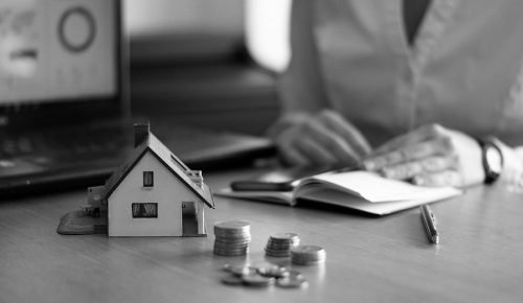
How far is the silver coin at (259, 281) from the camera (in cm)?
78.1
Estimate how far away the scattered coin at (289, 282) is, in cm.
78.3
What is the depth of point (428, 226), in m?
0.93
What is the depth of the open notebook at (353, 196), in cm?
101.2
